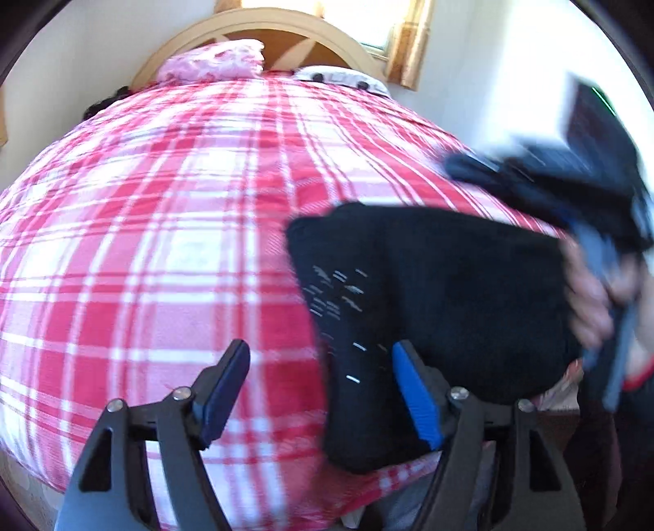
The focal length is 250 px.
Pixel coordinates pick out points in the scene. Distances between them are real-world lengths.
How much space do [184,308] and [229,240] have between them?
0.219 ft

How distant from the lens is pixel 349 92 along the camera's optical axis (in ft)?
3.173

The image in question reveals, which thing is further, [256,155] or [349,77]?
[349,77]

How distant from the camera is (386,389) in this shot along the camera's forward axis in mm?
108

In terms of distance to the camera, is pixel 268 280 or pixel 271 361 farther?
pixel 268 280

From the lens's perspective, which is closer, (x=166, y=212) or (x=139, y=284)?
(x=139, y=284)

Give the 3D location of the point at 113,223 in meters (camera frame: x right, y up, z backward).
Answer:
(-0.191, 0.051, -0.169)

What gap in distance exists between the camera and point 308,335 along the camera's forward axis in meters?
0.150

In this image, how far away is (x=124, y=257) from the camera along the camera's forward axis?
0.149 m

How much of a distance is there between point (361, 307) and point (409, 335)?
0.103 feet

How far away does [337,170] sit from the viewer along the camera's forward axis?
266mm

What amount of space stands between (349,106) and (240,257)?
0.738 metres

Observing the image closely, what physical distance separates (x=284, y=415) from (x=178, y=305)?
0.301 feet

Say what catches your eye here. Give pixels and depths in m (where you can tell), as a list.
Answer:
- curved wooden headboard (261, 24)
- pink pillow (213, 65)
- red plaid bed cover (163, 244): 0.166 m
- black pants (442, 302): 0.133 m

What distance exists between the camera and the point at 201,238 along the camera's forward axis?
17.9 centimetres

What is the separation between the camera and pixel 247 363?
10.7 cm

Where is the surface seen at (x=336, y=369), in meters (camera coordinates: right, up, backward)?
(0.008, -0.045, -0.120)

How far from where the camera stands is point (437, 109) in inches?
65.22
